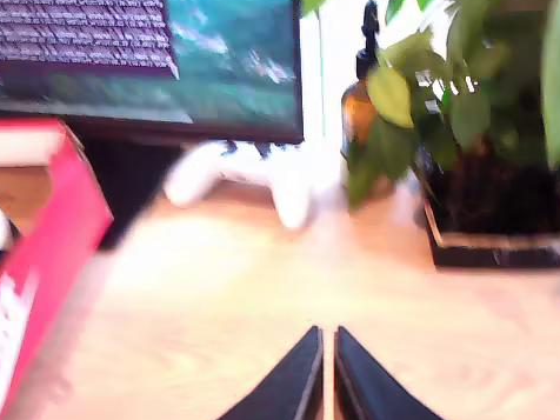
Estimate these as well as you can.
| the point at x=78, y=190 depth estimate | 49.6 centimeters |
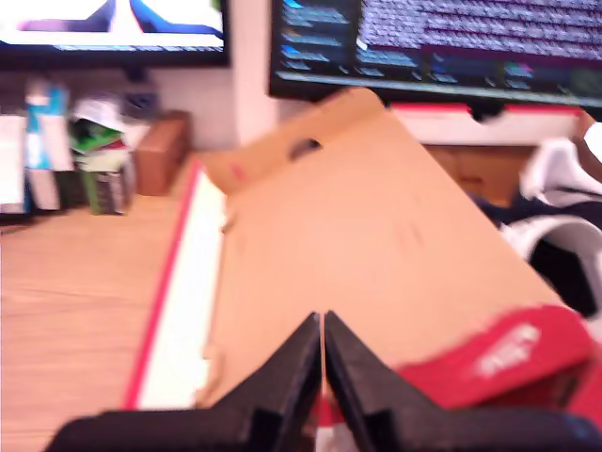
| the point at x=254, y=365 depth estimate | 25.6 centimeters |
